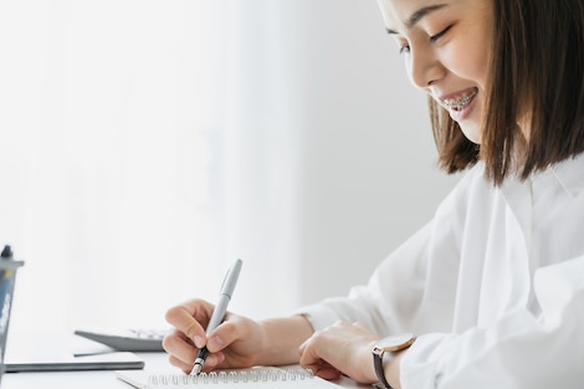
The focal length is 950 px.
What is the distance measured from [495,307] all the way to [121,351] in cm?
55

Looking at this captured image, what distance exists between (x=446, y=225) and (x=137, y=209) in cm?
127

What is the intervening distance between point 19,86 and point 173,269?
64cm

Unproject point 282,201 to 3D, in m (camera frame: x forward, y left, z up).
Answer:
(2.77, 0.03, -0.02)

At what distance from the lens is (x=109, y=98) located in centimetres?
255

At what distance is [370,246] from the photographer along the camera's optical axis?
2.86 m

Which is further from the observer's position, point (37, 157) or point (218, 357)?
point (37, 157)

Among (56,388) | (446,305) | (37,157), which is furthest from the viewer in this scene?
(37,157)

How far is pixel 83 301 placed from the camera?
2.53m

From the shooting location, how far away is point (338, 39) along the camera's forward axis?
2.84 m

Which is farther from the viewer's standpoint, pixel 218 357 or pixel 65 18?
pixel 65 18

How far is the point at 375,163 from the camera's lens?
2.87m

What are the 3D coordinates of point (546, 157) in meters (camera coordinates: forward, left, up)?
(1.19, -0.32, 0.05)

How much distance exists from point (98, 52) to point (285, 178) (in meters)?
0.64

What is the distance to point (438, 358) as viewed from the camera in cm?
96

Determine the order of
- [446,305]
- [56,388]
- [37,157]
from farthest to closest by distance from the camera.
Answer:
[37,157]
[446,305]
[56,388]

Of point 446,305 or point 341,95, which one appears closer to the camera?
point 446,305

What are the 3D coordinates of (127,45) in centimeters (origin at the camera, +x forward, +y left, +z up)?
(258, 45, 40)

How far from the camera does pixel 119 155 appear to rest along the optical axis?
256 cm

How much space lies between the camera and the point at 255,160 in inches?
108

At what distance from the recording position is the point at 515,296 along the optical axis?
4.18 feet

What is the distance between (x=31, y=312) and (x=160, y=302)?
1.13 ft

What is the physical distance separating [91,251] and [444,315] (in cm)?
130
